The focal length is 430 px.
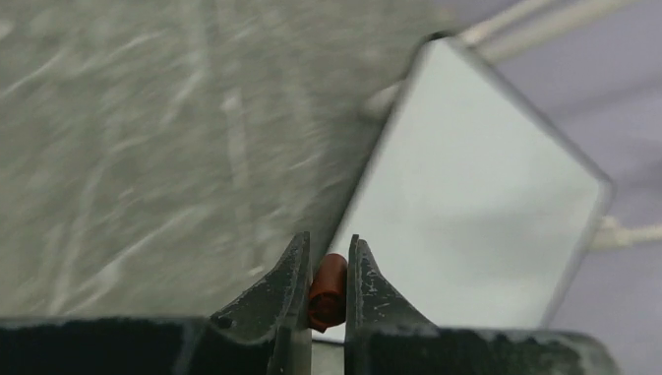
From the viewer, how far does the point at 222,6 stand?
0.45m

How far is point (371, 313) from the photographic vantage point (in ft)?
0.26

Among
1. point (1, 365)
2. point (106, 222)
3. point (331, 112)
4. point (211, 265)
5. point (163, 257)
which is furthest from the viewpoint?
point (331, 112)

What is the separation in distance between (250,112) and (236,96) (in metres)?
0.02

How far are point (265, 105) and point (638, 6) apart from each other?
707 mm

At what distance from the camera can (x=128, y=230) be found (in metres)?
0.33

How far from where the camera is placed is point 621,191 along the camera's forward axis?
72.5 centimetres

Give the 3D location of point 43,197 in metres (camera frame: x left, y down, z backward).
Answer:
(0.195, 0.007, -0.297)

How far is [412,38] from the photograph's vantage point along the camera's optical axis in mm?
695

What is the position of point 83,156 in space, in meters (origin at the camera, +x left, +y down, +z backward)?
(0.181, -0.023, -0.320)

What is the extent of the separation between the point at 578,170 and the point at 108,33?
540 mm

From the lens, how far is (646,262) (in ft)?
2.23

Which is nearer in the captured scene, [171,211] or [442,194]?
[171,211]

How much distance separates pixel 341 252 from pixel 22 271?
22.5 cm

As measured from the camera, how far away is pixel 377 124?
571 millimetres

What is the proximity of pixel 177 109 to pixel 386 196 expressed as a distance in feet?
0.65

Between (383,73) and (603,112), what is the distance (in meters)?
0.45

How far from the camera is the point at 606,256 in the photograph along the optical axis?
0.72 metres

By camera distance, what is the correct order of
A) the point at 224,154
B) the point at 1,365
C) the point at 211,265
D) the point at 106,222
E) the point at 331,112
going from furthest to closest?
the point at 331,112 > the point at 224,154 > the point at 211,265 > the point at 106,222 > the point at 1,365

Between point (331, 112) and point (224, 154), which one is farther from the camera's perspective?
point (331, 112)

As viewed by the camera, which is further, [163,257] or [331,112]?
[331,112]

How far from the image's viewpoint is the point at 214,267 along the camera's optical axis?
1.198ft

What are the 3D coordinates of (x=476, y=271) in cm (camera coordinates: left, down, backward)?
(-16.7, 9.6, -47.6)
